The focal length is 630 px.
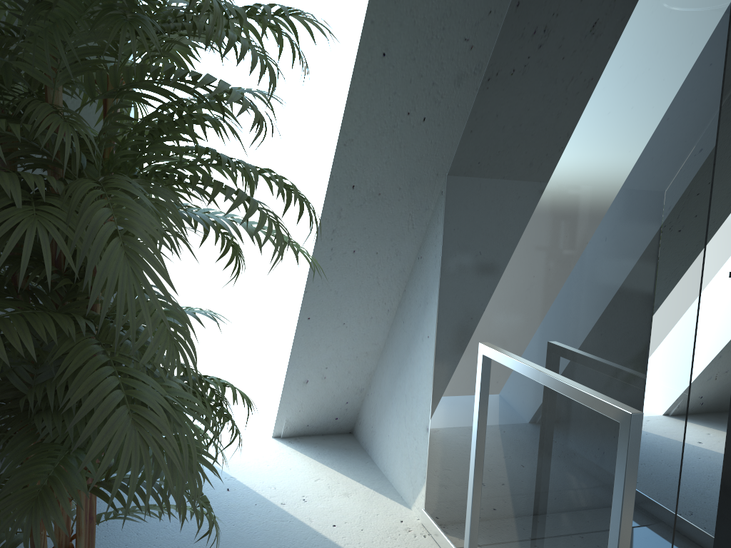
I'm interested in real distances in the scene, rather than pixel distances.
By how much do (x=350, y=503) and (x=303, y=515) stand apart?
0.72 feet

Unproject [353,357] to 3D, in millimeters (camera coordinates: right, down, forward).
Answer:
(-59, 398, 3004)

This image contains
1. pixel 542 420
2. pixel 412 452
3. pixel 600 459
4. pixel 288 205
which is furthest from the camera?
pixel 412 452

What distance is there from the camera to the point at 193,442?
968 mm

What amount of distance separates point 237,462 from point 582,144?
86.0 inches

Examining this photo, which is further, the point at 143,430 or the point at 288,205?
the point at 288,205

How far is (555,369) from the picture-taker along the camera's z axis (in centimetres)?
167

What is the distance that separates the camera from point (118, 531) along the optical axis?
7.60 feet

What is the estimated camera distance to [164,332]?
3.46ft

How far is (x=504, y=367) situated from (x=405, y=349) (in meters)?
0.83

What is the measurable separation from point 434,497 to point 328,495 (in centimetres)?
52

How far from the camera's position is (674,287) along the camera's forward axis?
50.8 inches

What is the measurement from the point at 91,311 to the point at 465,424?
4.51 feet

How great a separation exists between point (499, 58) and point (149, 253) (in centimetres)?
151

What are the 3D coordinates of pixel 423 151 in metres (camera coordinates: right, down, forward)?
(0.21, -0.44, 2.26)

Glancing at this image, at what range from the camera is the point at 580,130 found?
159 centimetres

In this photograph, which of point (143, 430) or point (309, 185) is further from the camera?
point (309, 185)

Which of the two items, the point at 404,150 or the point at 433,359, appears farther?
the point at 433,359

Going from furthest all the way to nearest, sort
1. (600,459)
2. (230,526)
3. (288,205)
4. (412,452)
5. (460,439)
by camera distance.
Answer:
(412,452) > (230,526) > (460,439) > (600,459) > (288,205)

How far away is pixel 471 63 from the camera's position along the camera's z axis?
2.06 meters

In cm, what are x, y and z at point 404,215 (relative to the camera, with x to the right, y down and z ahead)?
(15, -23, 245)

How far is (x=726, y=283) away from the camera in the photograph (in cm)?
236

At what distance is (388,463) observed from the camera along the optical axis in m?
2.89
